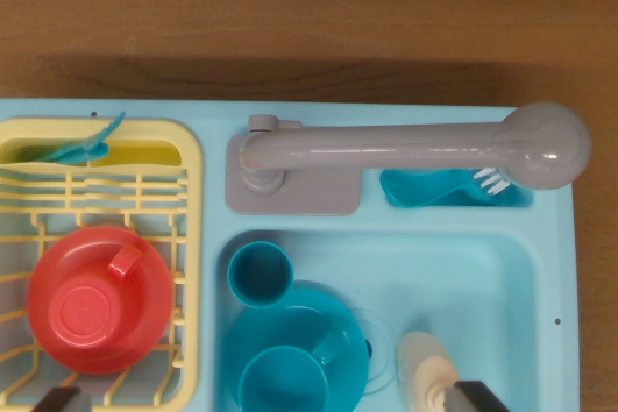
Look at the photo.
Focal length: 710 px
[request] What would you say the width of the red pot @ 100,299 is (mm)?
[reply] 96 mm.
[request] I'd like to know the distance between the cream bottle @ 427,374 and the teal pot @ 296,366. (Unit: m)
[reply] 0.107 m.
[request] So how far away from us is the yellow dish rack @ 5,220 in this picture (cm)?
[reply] 46.8 cm.
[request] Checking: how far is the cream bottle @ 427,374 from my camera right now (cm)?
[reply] 41.4 cm.
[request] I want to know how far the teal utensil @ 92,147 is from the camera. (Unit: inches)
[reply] 16.6 in.
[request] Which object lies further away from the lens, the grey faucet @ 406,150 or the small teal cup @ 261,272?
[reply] The small teal cup.
